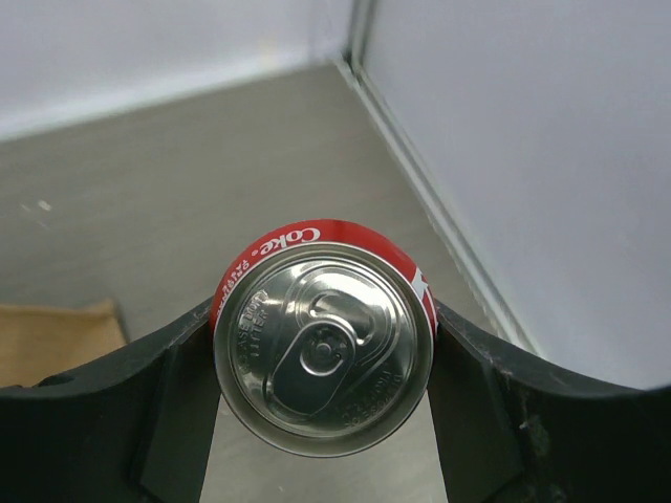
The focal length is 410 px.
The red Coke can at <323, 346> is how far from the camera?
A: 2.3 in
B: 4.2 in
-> B
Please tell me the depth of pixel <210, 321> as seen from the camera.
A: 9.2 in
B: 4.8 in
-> B
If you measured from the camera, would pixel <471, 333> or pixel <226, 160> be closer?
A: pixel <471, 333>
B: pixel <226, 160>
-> A
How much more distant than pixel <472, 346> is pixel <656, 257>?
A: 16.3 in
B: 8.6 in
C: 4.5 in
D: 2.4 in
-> B
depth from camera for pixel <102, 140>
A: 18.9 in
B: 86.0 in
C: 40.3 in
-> A
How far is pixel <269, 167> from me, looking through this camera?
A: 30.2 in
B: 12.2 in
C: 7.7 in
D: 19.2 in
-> D
